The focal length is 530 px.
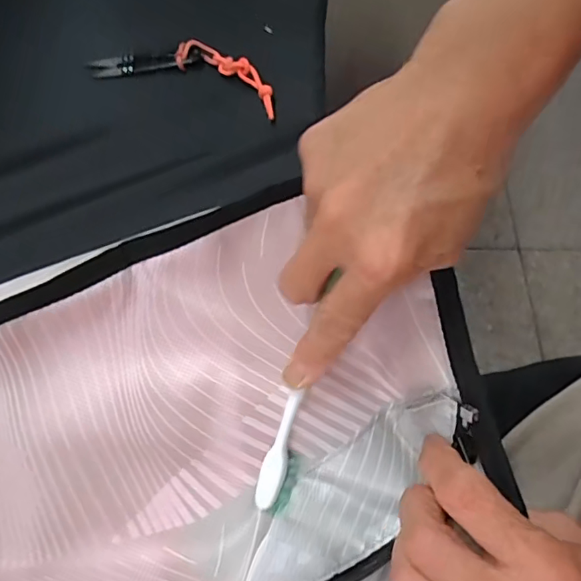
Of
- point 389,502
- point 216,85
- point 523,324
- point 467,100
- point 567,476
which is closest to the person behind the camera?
point 467,100

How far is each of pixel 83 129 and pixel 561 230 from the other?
1310 millimetres

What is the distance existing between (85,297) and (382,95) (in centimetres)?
16.6

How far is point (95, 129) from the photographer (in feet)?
1.36

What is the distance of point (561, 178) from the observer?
1.33 meters

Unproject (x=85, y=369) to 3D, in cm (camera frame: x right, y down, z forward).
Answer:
(-10.1, 3.9, 26.3)

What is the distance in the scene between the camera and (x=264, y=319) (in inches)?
10.99

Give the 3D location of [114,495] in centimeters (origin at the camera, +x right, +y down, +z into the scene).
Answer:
(-8.5, 9.9, 25.8)

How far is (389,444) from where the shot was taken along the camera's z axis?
0.28 meters

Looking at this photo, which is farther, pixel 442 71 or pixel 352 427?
pixel 352 427

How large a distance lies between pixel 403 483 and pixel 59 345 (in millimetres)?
183

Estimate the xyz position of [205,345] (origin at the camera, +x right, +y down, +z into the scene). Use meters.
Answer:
(-0.043, 0.028, 0.273)

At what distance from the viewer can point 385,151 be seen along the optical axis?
8.05 inches

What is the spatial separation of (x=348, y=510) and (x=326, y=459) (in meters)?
0.03

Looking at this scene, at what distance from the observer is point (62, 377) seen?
0.26m

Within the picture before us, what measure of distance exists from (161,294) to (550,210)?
1.35 m

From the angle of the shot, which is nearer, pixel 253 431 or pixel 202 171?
pixel 253 431

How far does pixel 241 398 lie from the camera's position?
267mm

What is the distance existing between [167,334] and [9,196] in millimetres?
212

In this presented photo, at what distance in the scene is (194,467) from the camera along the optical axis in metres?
0.27

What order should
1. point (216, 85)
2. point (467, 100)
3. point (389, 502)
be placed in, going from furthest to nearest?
point (216, 85), point (389, 502), point (467, 100)

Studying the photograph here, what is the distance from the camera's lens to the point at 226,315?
0.28 m

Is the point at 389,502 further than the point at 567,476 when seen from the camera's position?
No
